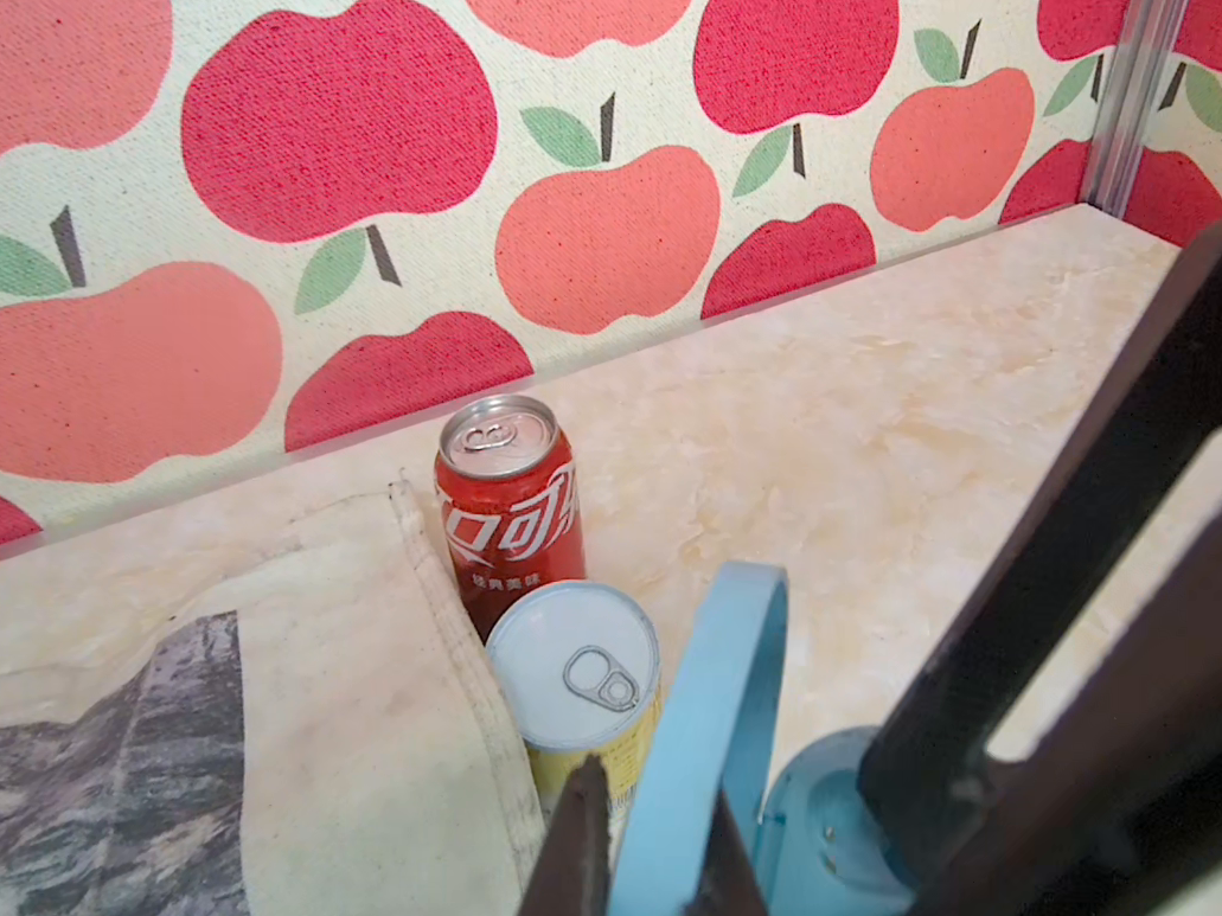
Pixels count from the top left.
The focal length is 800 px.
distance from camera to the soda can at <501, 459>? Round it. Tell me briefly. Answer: It's roughly 35 cm from the lens.
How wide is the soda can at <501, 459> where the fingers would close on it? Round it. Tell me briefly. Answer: Around 6 cm across.
